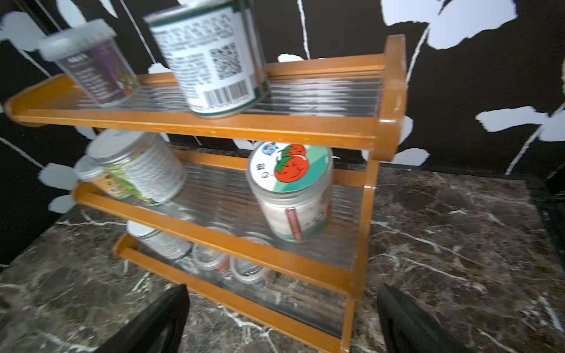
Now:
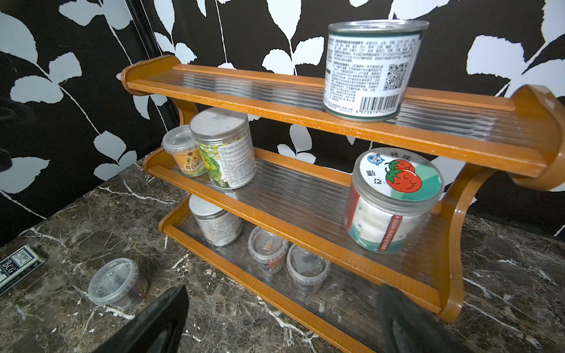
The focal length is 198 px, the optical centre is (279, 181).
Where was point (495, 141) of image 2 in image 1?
[342, 114]
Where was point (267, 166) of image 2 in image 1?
[201, 169]
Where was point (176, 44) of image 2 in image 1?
hidden
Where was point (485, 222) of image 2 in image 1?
[438, 175]
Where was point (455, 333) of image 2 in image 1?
[406, 295]
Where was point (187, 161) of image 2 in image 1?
[109, 185]
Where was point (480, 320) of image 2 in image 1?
[430, 278]
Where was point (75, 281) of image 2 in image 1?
[38, 325]
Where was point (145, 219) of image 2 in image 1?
[105, 245]
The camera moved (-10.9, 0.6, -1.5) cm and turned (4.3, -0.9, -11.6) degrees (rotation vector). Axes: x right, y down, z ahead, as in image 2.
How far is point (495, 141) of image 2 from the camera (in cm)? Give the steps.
Same point in image 1: (342, 114)
Lens distortion: small
With the camera's turn undone = (342, 114) rotated by (-4.3, 0.9, 11.6) degrees = (355, 144)
Disparity in x = 355 − 495 = -140 px
Pixels from centre = 355 − 279 = 76 px
Depth = (focal length × move right − pixels from centre × move ahead) ÷ disparity = (198 × (-10.9) − 76 × (-1.5)) ÷ (-140) = (-2158.2 − (-114)) ÷ (-140) = -2044.2 ÷ (-140) = 14.6 cm
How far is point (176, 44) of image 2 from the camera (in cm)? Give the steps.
Same point in image 1: hidden, so can't triangulate
Estimated depth ≈ 62.7 cm
